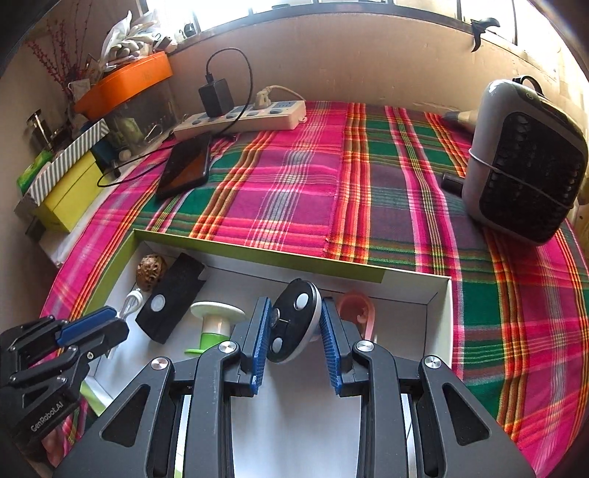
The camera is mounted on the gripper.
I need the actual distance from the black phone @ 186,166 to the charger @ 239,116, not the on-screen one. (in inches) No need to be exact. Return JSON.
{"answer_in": 5}
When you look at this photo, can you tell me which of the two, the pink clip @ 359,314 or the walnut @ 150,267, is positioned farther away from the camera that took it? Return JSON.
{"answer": "walnut"}
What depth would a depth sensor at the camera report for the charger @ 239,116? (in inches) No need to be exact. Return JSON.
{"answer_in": 12}
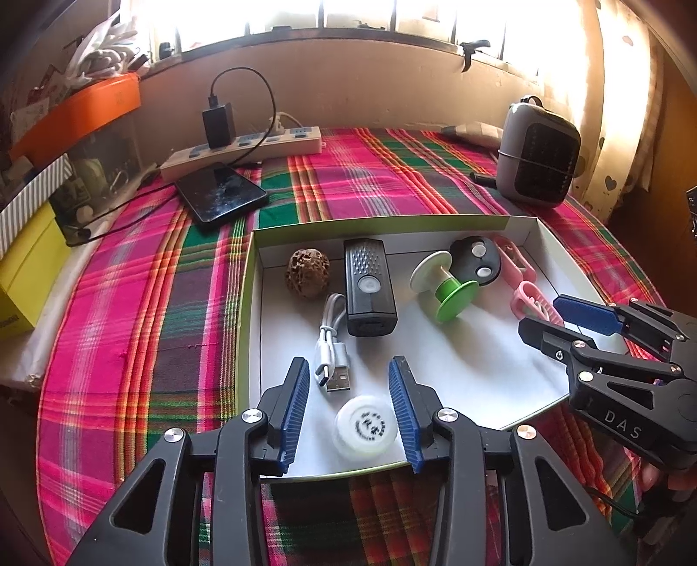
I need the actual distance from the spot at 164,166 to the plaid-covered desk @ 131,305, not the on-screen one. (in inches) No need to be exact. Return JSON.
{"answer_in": 11}
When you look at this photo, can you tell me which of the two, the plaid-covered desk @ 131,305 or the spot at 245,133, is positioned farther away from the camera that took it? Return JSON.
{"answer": "spot at 245,133"}
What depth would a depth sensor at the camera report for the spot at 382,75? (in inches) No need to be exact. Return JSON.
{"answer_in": 16}
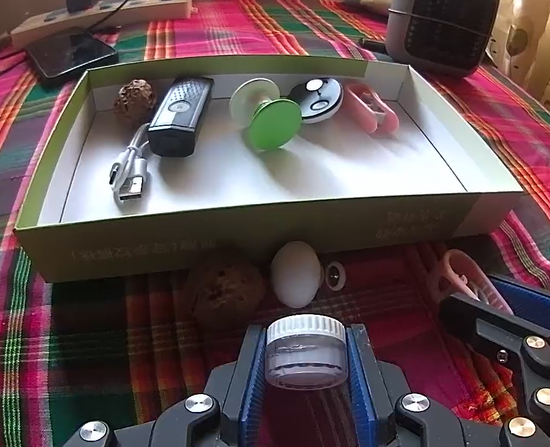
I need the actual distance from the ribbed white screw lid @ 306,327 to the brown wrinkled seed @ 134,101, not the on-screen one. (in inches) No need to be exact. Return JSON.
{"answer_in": 7}
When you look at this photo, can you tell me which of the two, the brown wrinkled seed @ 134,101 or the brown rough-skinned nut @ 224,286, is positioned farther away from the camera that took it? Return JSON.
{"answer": "brown wrinkled seed"}
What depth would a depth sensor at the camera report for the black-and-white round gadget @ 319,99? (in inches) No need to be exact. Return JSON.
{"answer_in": 9}
